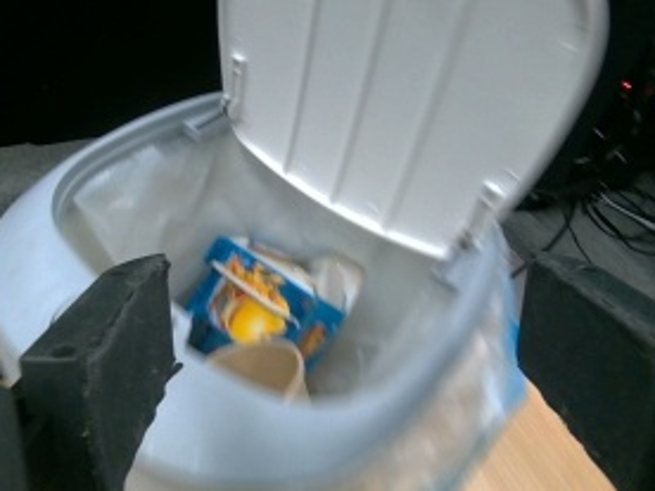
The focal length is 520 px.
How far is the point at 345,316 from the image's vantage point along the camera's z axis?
35.1 cm

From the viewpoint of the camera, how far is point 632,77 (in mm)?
1642

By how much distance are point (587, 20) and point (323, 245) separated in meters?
0.210

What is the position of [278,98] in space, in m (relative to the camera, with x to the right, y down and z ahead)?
(-0.026, -0.077, 0.268)

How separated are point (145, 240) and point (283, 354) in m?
0.101

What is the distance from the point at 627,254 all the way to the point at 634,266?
0.052 meters

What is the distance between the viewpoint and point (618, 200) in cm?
188.0

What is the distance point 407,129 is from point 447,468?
0.142m

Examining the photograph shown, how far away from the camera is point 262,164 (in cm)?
31.7

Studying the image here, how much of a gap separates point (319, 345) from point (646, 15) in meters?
1.342

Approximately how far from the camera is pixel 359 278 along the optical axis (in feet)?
1.121

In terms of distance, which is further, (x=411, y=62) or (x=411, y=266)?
(x=411, y=266)

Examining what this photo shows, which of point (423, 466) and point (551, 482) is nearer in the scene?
point (423, 466)

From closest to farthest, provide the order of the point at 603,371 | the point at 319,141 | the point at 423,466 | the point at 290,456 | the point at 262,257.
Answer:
the point at 603,371 → the point at 290,456 → the point at 423,466 → the point at 319,141 → the point at 262,257

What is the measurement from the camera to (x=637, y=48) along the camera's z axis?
1.314m

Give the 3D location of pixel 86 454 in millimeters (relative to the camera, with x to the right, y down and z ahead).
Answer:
(-31, 27, 64)

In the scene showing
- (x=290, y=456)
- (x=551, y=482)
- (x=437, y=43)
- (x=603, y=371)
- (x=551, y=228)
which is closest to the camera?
(x=603, y=371)

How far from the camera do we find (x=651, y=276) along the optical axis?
5.392 feet

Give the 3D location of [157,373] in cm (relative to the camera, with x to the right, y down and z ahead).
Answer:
(-3.0, 2.2, 8.8)

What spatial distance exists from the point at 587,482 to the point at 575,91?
14.70 inches

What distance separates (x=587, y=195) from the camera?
5.962 ft

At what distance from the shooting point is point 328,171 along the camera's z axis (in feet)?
0.900

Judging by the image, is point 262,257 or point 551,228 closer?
point 262,257
